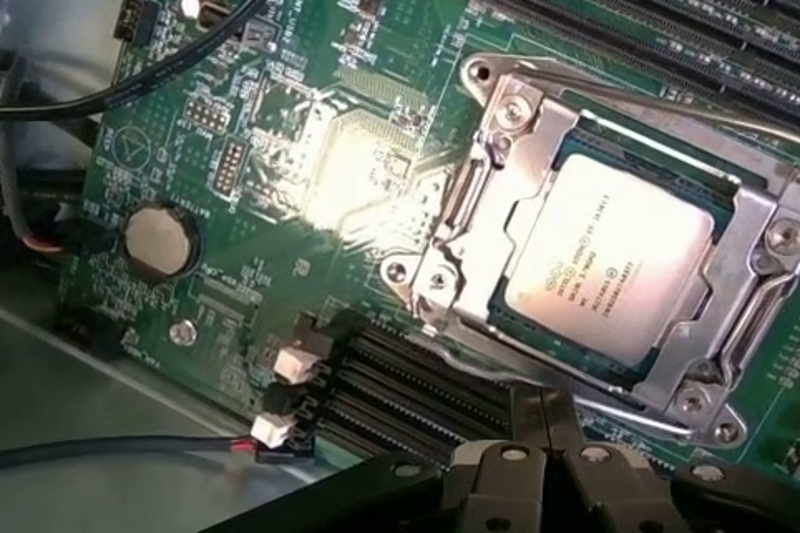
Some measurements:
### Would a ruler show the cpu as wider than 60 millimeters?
Nope.

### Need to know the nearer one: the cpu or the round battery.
It's the cpu.

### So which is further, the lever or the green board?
The green board, by depth.

